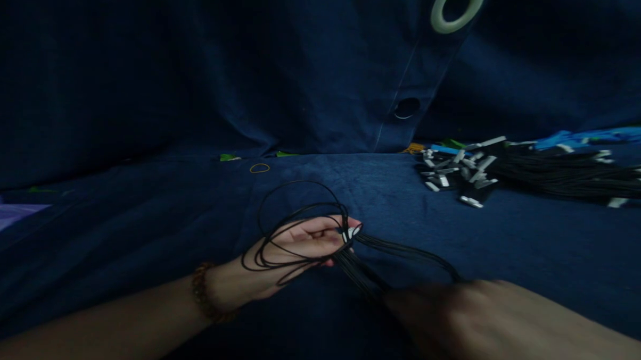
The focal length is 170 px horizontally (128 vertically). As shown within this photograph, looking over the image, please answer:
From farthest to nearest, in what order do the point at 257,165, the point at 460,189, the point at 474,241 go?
1. the point at 257,165
2. the point at 460,189
3. the point at 474,241

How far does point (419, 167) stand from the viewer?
1.296 feet

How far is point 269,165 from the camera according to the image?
38.5 centimetres

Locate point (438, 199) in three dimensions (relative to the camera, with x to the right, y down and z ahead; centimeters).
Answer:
(19.7, 4.5, 29.3)

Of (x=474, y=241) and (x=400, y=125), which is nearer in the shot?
(x=474, y=241)

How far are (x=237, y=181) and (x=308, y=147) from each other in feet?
0.637

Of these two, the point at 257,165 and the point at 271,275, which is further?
the point at 257,165

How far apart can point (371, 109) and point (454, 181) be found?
0.247m

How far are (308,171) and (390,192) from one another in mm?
173

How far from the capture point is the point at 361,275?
5.91 inches

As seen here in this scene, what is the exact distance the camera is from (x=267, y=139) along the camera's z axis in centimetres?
40.1

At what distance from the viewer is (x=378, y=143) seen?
0.408 meters

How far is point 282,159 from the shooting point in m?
0.404

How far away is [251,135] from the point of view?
1.264 ft

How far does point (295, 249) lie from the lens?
138mm

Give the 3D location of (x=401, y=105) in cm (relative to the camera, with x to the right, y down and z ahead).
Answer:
(16.5, -20.5, 36.4)

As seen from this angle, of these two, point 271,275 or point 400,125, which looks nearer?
point 271,275

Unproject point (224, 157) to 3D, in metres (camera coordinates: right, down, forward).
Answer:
(-0.236, -0.073, 0.405)

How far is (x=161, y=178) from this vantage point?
1.120 ft

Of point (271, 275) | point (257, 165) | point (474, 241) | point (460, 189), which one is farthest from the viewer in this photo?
point (257, 165)

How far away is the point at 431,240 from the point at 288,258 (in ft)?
0.637

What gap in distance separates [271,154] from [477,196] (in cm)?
42.2

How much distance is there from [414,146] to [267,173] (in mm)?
410
